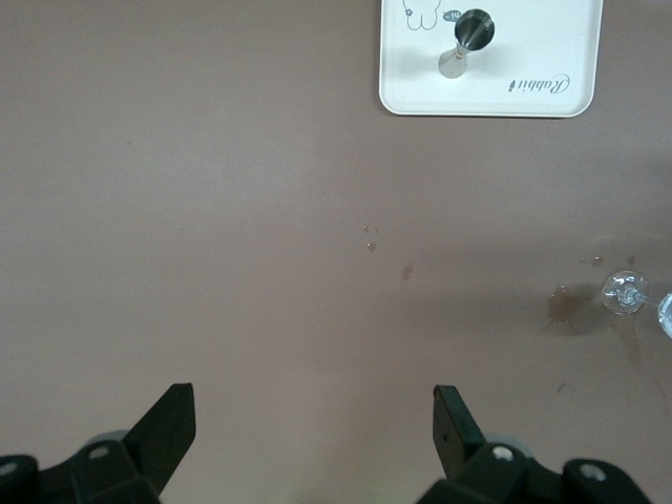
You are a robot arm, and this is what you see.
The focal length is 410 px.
Where along the depth axis is the tray near [589, 63], counting from the camera, in centimetres?
=> ~58.2 centimeters
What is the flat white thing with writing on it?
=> It is a white tray with rounded corners and a printed design.
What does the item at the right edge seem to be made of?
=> It seems to be made of clear glass or clear plastic.
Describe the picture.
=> Black gripper fingers reach over a grayish-beige surface with brownish spills, a clear stemmed item at the right edge, and a white tray holding a shiny metal object at the top.
